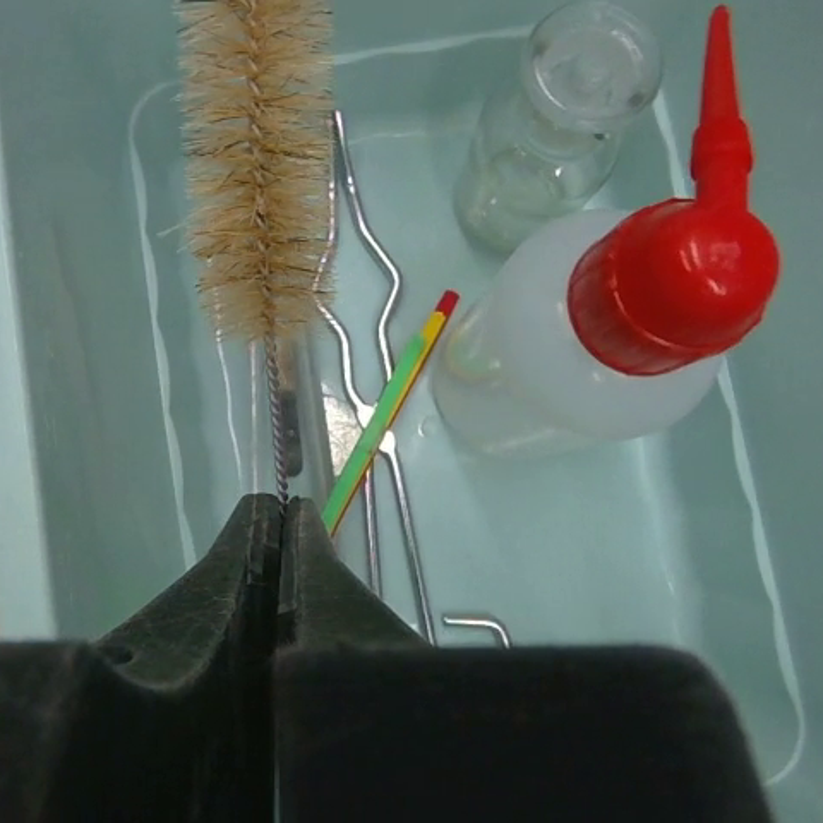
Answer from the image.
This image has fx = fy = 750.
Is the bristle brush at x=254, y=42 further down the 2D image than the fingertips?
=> No.
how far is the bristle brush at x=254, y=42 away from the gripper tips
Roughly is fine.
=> 9 cm from the fingertips.
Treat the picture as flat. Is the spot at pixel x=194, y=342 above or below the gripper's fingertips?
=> In the picture, the spot at pixel x=194, y=342 is above the gripper's fingertips.
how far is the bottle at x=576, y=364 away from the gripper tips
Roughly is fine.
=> 8 cm from the fingertips.
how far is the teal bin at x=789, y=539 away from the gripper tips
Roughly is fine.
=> 16 cm from the fingertips.
